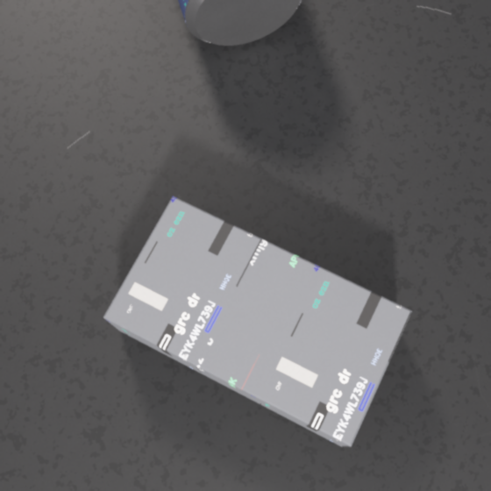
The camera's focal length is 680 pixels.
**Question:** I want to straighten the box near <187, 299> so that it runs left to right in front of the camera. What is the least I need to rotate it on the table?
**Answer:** 27 deg

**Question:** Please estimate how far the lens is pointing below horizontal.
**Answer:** 73 deg

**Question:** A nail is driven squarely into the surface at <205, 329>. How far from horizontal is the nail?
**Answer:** 90 deg

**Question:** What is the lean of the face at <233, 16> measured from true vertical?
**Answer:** 0 deg

